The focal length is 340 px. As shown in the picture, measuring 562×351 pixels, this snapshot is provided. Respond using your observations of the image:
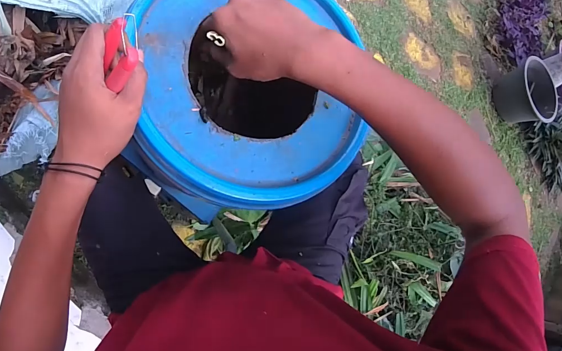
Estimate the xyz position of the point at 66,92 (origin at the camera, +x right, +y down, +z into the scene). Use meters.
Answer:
(-0.188, -0.075, 0.255)

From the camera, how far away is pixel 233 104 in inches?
25.51

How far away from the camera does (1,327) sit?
243mm

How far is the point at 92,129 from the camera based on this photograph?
0.855 ft

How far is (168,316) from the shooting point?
35.3cm

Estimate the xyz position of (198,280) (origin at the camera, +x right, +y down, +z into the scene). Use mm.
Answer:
(-107, 143, 436)

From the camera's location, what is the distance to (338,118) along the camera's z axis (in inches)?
16.08

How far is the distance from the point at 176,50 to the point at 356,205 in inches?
18.30

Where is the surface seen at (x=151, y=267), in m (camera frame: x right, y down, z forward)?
(-0.214, 0.159, 0.537)

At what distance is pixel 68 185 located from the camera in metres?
0.257

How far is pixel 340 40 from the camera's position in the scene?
0.280 meters

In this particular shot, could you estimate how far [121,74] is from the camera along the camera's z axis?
251mm

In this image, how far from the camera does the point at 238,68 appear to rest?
319mm

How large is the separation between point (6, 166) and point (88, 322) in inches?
21.37
